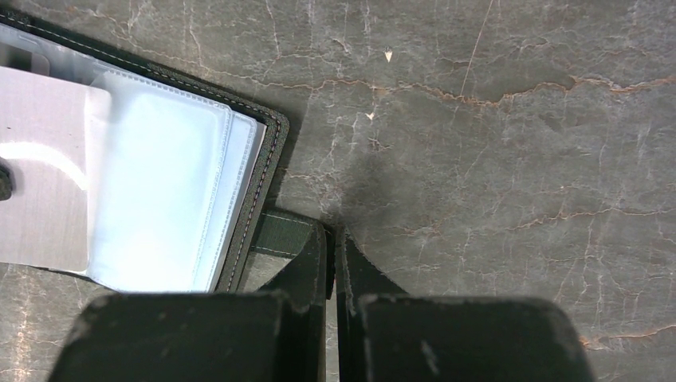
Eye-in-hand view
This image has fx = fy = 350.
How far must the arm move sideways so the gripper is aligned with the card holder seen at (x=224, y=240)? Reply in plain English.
The left/right gap between the gripper fingers and the card holder seen at (x=224, y=240) measures 45 millimetres to the left.
